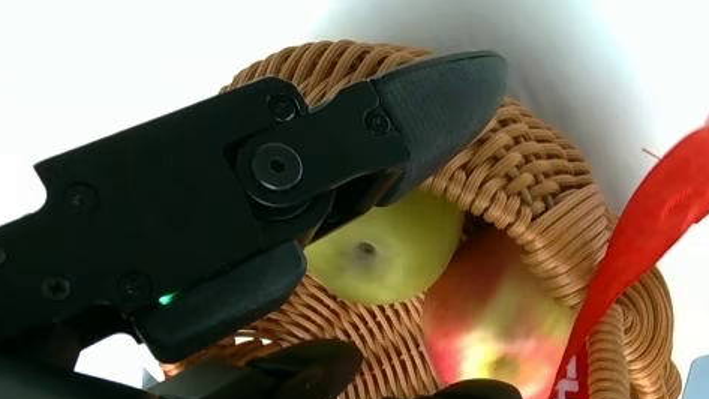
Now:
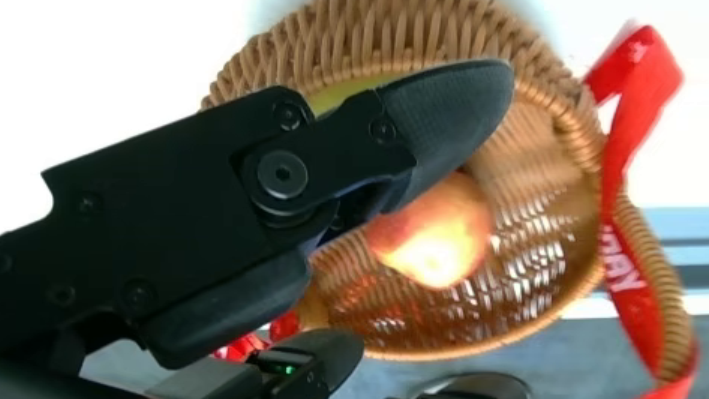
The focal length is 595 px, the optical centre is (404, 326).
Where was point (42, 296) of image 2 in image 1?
on the gripper
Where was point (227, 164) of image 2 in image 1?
on the gripper
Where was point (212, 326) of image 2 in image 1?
on the gripper
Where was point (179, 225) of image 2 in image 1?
on the gripper
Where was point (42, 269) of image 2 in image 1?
on the gripper
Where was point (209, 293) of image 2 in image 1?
on the gripper
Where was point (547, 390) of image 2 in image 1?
out of view
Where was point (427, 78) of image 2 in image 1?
on the gripper
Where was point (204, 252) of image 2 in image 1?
on the gripper
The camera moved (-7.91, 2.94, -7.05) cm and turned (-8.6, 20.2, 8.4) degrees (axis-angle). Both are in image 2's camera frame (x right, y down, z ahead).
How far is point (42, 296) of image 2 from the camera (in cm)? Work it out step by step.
Same point in image 1: it moves with the camera, so can't triangulate
Depth by eye ≈ 6.6 cm
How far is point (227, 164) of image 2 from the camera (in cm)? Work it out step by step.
Same point in image 1: it moves with the camera, so can't triangulate
Depth by eye ≈ 7.6 cm
